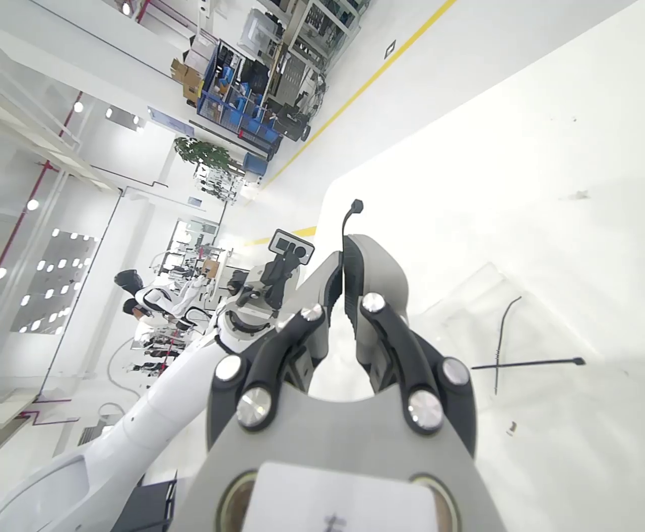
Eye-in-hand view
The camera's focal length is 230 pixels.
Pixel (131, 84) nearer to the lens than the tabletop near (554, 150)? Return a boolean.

false

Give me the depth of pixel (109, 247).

451.4 cm

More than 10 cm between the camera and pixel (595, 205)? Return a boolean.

true

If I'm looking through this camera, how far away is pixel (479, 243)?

25.0 cm

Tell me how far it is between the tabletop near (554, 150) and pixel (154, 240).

640.3 cm

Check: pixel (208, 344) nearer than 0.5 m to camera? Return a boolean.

true

